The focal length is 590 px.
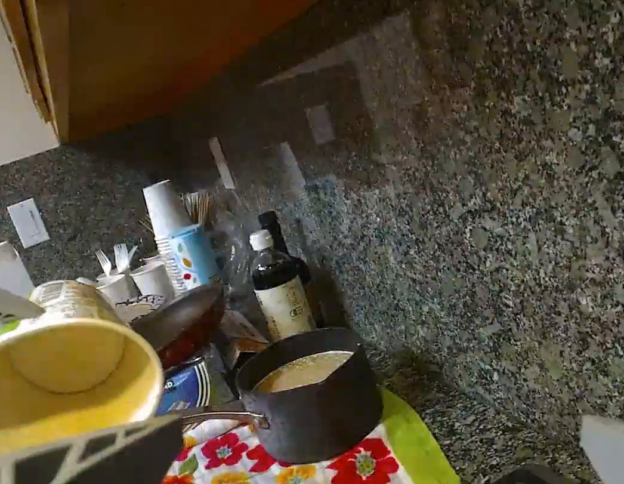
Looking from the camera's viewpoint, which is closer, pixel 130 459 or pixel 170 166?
pixel 130 459

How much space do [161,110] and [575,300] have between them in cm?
125.1

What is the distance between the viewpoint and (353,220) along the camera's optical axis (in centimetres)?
74.8

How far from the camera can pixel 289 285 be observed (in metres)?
0.837

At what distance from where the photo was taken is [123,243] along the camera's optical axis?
5.263 ft

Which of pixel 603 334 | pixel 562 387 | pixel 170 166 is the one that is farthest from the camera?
pixel 170 166

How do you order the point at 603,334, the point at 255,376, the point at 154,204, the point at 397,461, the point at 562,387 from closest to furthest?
the point at 603,334 < the point at 562,387 < the point at 397,461 < the point at 255,376 < the point at 154,204

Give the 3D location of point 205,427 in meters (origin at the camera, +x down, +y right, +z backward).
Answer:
(0.231, -0.137, -0.726)

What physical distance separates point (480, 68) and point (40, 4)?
0.989ft

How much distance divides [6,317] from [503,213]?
14.16 inches

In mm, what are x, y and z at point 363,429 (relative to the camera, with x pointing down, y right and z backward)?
(201, 51, -612)

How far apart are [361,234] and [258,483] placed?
0.323 metres

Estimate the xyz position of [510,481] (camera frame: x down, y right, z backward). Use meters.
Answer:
(0.194, 0.159, -0.442)

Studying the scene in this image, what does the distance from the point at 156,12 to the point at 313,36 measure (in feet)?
0.771

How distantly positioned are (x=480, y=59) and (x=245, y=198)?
0.795m

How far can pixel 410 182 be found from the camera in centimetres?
58.5

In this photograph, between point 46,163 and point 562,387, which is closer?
point 562,387

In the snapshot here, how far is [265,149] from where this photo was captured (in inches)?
37.92

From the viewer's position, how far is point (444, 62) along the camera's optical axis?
1.529 ft

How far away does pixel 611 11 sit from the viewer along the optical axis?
309mm

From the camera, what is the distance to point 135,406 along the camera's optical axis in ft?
0.942

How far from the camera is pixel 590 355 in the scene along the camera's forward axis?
42.6cm

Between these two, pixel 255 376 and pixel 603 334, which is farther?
pixel 255 376
